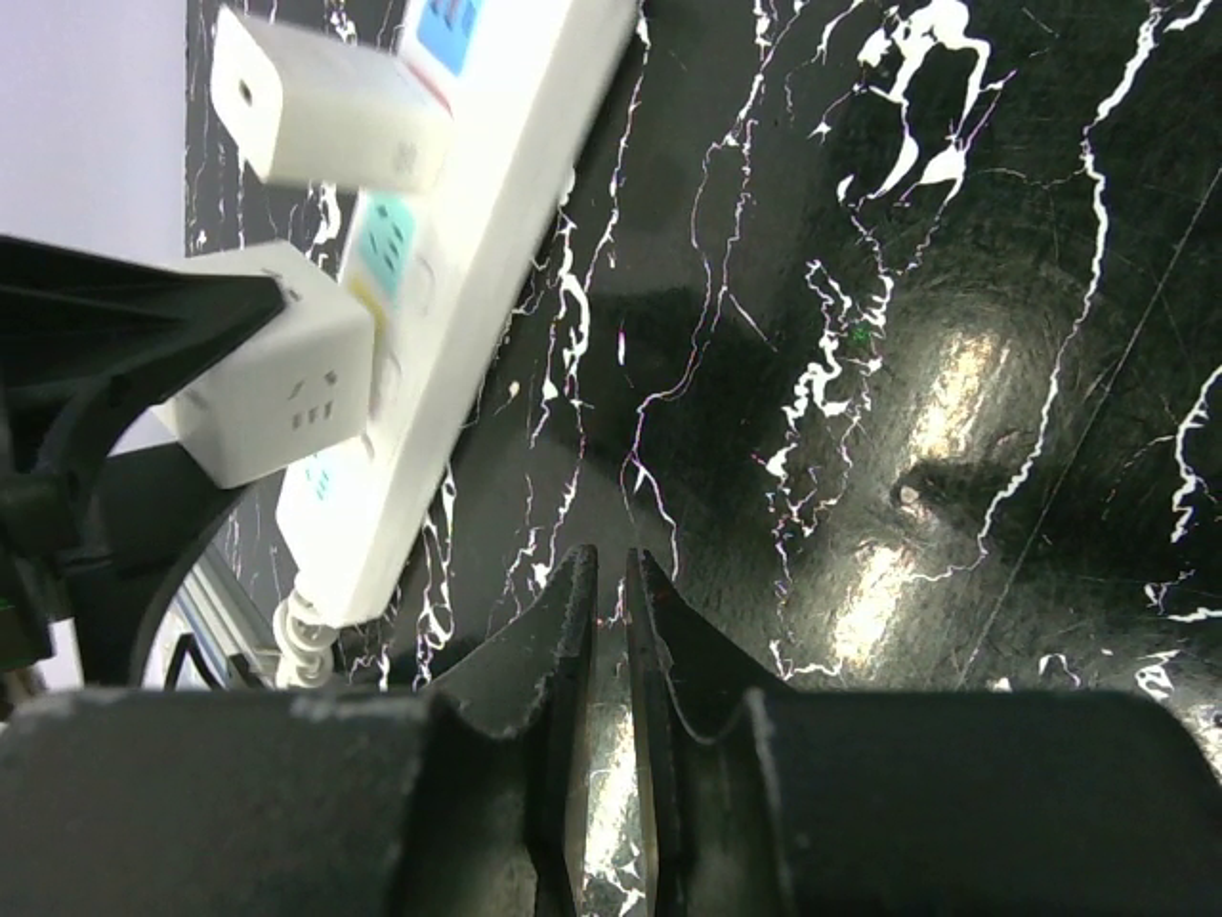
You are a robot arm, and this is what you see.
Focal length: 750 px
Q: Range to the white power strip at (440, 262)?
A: It's roughly 25.4 cm from the lens.
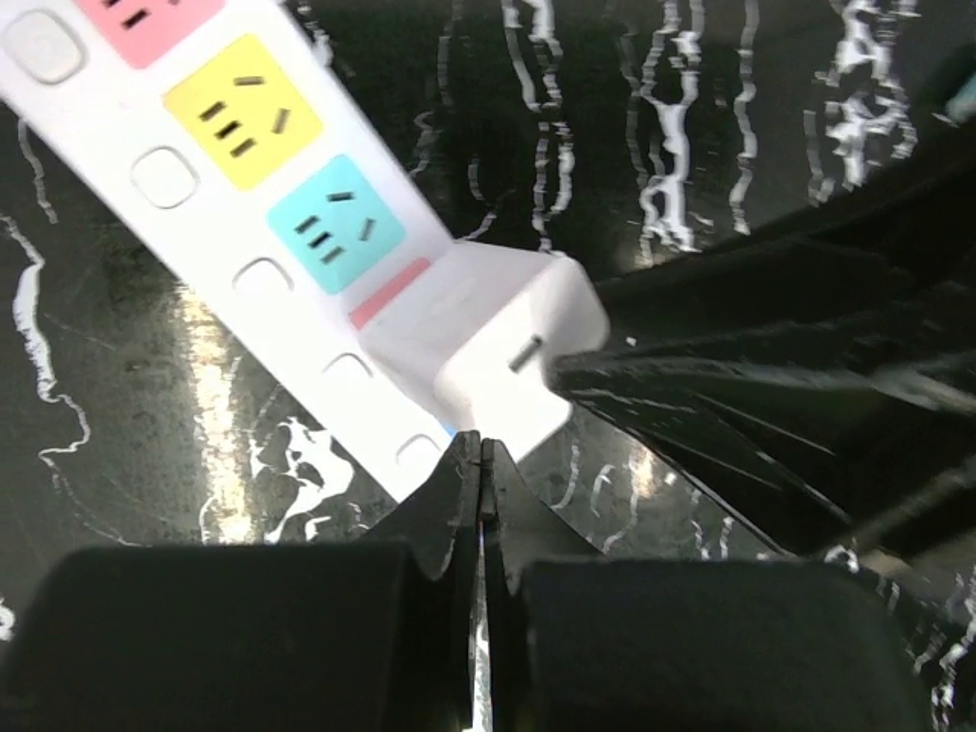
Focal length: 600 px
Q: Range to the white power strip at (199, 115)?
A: It's roughly 17.5 cm from the lens.
